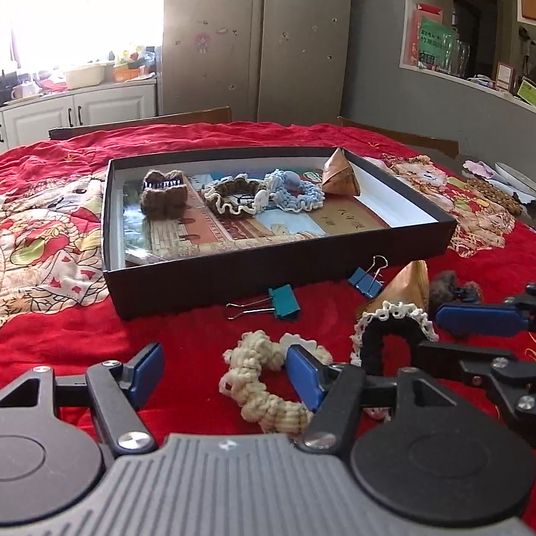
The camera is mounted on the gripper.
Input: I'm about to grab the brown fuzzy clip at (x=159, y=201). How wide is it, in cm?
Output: Something like 4.2 centimeters.
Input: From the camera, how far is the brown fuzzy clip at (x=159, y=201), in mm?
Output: Roughly 278 millimeters.
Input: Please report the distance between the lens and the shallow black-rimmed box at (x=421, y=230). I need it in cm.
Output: Depth: 24.3 centimeters.
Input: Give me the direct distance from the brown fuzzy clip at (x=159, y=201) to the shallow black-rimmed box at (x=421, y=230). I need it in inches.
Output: Best guess: 9.3 inches.
